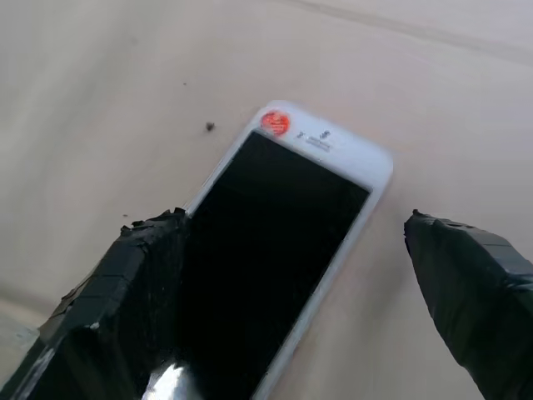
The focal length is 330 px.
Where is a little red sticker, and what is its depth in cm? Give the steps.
Location: (275, 121)
Edge pixels: (265, 115), (288, 129)
Apparent span = √((288 − 265)² + (129 − 115)²) = 27 px
Real span ≈ 1.1 cm
Distance from the camera = focal length × real span / apparent span = 330 × 1.1 / 27 = 13.4 cm
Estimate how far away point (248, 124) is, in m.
0.13
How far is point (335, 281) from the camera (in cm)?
10.4
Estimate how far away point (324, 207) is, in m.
0.11
